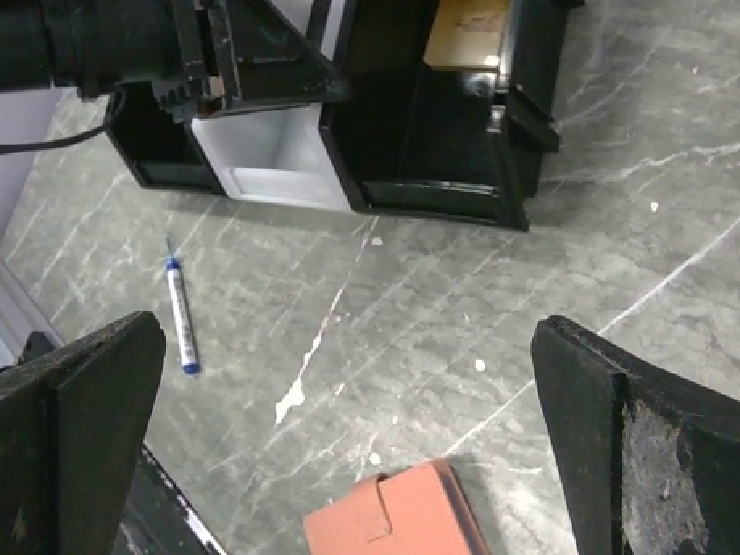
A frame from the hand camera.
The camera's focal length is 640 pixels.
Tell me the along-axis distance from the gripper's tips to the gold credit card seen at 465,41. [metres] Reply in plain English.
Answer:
The approach-axis offset between the TCP and the gold credit card seen at 465,41 is 0.28 metres.
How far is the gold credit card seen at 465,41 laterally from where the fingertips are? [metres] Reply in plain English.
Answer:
I need to move sideways to line up with the gold credit card seen at 465,41, and the move is 0.06 metres right.
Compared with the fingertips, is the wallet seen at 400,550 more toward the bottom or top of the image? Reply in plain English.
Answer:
The wallet seen at 400,550 is closer to the bottom edge than the fingertips.
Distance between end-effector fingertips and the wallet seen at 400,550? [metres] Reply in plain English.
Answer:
The distance separating the wallet seen at 400,550 from the fingertips is 0.26 metres.
